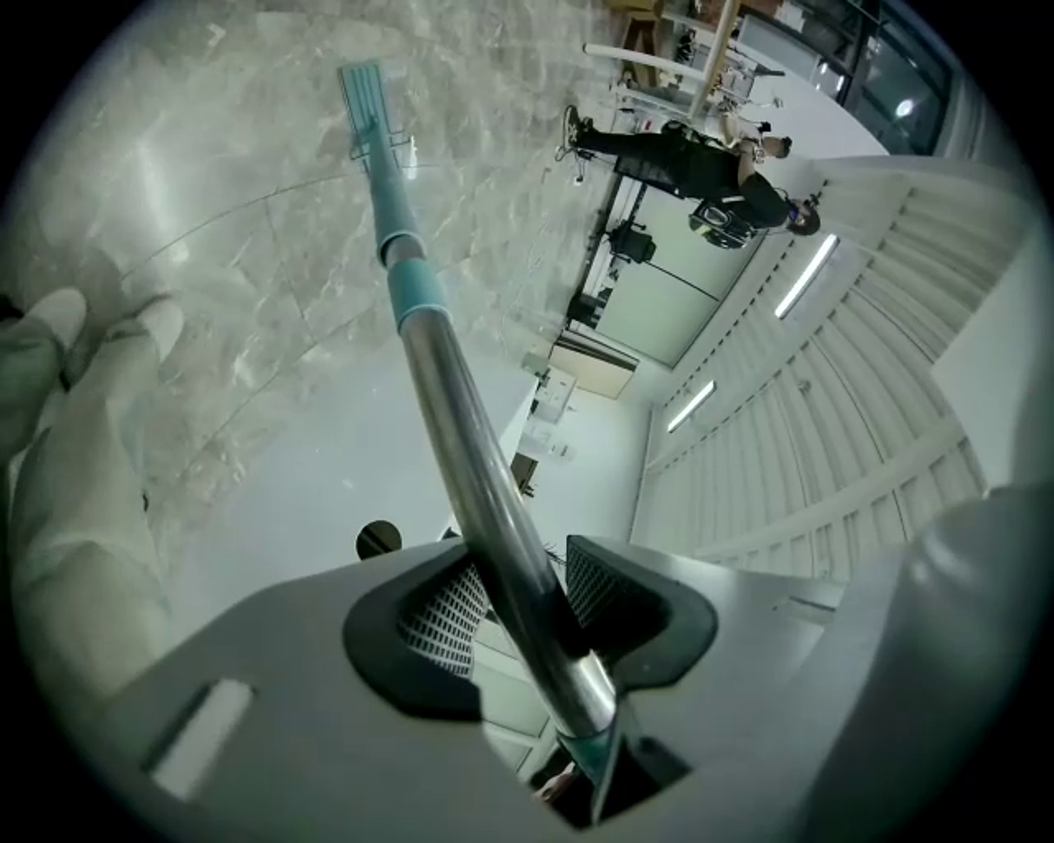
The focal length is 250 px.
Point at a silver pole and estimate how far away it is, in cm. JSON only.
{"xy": [529, 598], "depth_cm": 8.5}
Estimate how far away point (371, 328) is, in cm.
73.5
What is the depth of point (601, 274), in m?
4.17
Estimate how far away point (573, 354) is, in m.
5.03
